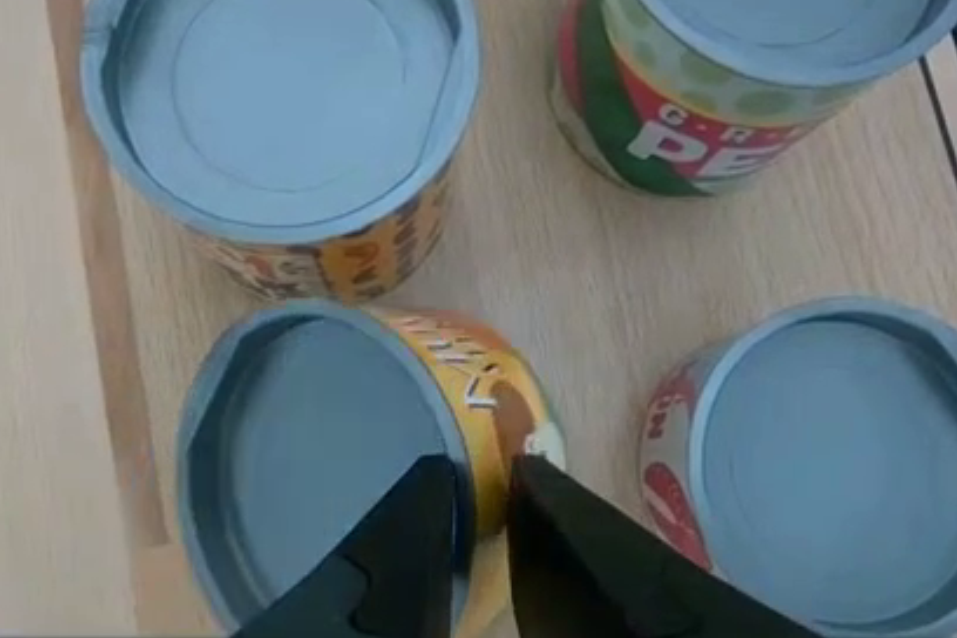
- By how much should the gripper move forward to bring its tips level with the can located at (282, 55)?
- ~1.8 inches
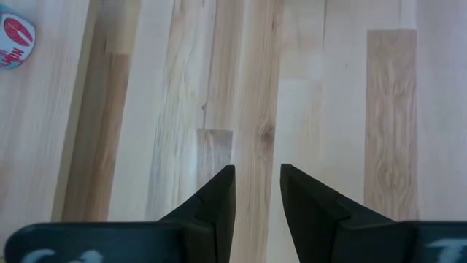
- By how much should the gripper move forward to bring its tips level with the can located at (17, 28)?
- ~6.3 inches
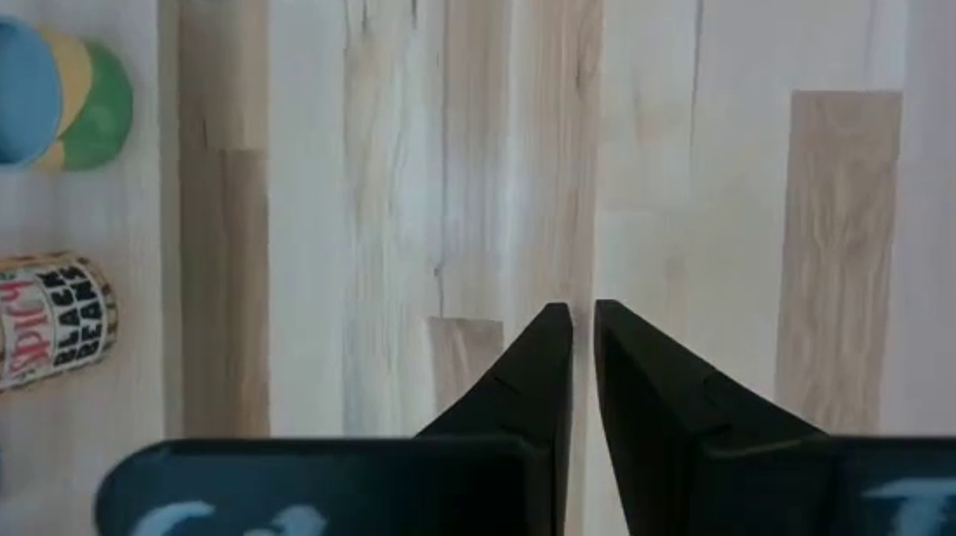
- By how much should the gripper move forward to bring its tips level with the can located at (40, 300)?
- ~4.7 inches
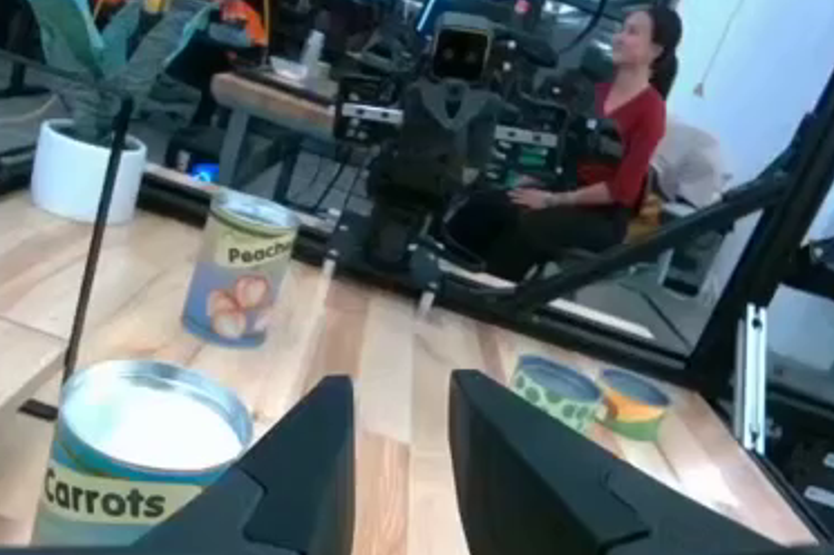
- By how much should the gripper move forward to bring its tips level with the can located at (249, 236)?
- ~15.1 inches
